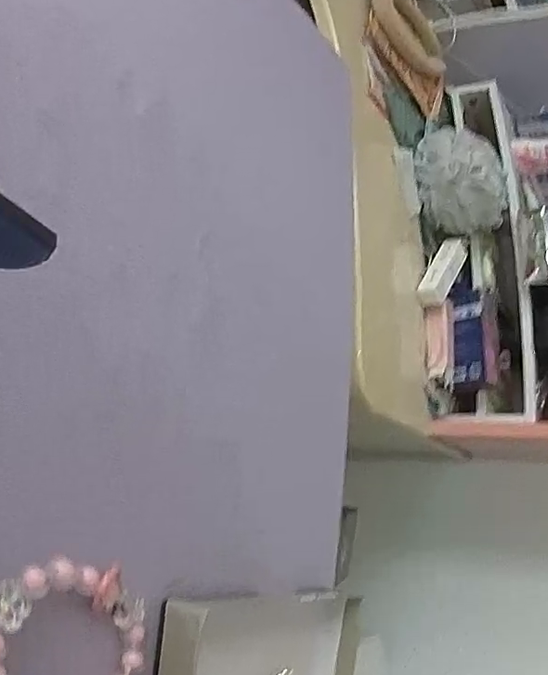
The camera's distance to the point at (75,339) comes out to 23 centimetres.
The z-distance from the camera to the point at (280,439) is 35 centimetres.
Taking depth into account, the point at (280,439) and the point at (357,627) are 16 centimetres apart.
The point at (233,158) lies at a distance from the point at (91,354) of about 17 centimetres.
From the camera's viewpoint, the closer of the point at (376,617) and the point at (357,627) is the point at (357,627).
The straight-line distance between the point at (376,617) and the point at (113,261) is 79 centimetres.
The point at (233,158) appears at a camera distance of 34 centimetres.
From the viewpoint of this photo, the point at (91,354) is 23 centimetres away.
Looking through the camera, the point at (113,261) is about 25 centimetres away.
